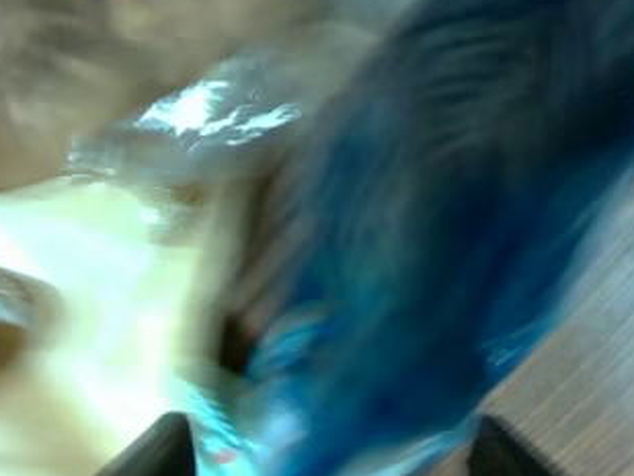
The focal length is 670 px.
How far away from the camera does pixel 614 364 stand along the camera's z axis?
0.201 m

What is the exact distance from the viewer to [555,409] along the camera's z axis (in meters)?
0.211

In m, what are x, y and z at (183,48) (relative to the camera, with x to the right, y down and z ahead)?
(-0.036, -0.051, 0.177)

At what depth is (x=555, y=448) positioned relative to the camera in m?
0.218

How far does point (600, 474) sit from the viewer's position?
22.0cm

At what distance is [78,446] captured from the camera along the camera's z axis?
0.848 feet

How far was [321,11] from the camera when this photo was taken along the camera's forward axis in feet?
0.548

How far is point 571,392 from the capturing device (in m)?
0.208

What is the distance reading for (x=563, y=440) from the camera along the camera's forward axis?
0.709 feet

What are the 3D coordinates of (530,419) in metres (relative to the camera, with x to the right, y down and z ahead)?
(0.068, 0.058, 0.214)

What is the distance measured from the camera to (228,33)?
0.174 m
